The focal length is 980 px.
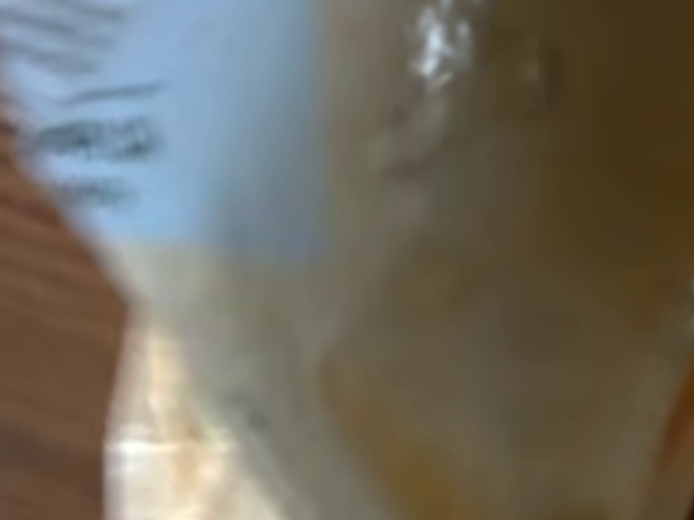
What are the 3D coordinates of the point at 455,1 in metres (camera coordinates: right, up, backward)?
(0.014, 0.033, -0.128)

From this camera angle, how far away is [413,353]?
142 mm

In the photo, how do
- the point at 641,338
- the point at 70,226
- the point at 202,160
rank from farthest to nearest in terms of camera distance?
the point at 70,226 > the point at 202,160 > the point at 641,338

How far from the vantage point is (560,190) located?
0.415ft

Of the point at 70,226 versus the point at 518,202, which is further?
the point at 70,226

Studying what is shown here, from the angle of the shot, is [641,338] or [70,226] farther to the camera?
[70,226]

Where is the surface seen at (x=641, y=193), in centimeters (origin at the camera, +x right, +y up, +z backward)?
(3.8, 0.9, -12.2)

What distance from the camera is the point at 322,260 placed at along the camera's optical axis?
0.146 metres

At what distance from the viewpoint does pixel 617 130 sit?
0.122 meters

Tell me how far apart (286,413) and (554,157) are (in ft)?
0.197

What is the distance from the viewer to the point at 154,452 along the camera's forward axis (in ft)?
0.564

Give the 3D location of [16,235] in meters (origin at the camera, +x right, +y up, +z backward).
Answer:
(-0.055, 0.003, -0.182)

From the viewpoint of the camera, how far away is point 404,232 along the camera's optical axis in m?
0.138

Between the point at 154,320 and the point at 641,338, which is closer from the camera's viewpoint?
the point at 641,338

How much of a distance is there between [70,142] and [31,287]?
29 mm

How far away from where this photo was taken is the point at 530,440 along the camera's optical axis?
0.450ft

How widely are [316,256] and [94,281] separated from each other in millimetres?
47

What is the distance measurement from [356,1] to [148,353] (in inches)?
2.69

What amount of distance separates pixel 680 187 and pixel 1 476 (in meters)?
0.142

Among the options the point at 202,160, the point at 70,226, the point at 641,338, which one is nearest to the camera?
the point at 641,338

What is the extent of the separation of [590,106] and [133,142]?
0.073 m

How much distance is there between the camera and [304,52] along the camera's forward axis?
0.141 m

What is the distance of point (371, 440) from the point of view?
5.90 inches
